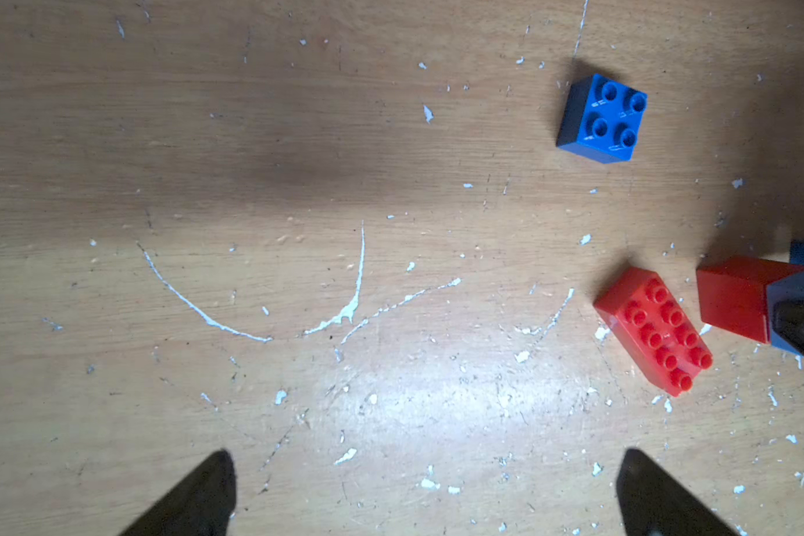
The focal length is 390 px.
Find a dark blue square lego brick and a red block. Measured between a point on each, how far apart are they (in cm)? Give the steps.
Dark blue square lego brick: pixel (604, 113), depth ≈ 19.1 cm
Red block: pixel (639, 309), depth ≈ 20.8 cm
Difference in the image plane ≈ 9.6 cm
Depth difference = 20.8 − 19.1 = 1.7 cm
Distance = √(difference in the image plane² + depth difference²) = √(9.6² + 1.7²) = 9.7 cm
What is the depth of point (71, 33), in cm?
16.0
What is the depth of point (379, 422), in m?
0.209
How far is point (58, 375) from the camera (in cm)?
17.5
